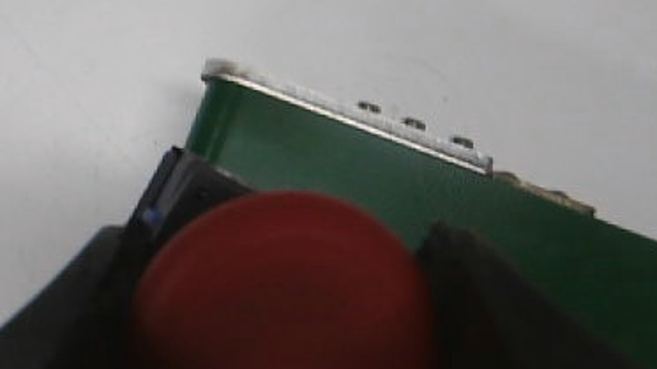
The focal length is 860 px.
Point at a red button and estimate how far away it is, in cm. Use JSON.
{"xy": [285, 346], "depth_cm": 10.2}
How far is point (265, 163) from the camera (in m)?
0.223
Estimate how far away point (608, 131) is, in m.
0.316
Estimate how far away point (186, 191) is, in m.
0.131
